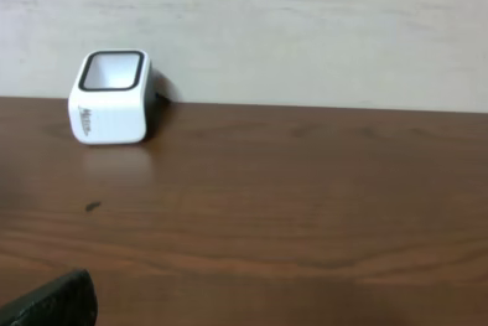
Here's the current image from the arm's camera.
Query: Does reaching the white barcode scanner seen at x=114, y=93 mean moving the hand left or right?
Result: left
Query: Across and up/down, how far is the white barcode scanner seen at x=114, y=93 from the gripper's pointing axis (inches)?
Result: left by 8.5 / down by 2.1
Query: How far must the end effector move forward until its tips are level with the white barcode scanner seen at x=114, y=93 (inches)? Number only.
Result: 15.4
